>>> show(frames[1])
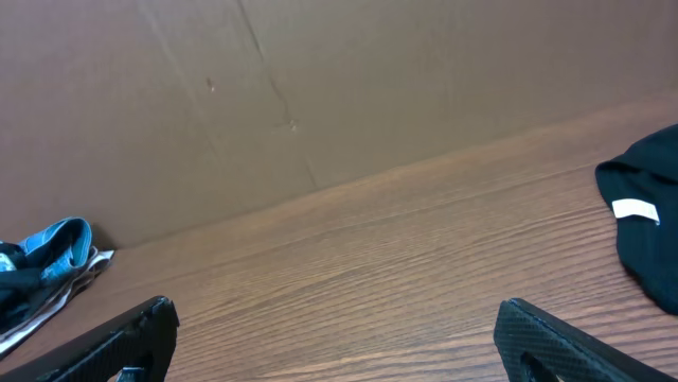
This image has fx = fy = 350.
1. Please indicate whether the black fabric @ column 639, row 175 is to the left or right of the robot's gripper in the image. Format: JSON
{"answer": "right"}
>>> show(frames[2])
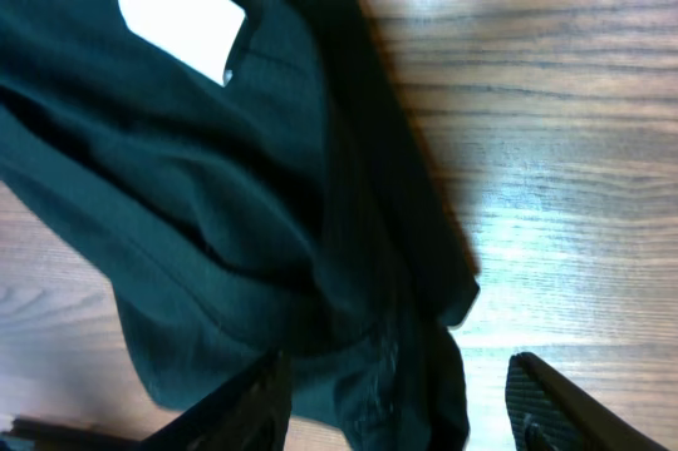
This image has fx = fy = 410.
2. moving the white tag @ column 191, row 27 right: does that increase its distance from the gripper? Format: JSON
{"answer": false}
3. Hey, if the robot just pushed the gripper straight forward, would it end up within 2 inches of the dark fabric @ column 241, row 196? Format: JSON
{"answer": false}
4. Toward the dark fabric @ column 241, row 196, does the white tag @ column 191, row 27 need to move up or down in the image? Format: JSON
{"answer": "down"}
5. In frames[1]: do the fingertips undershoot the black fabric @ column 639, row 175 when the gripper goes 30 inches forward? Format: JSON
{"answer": false}
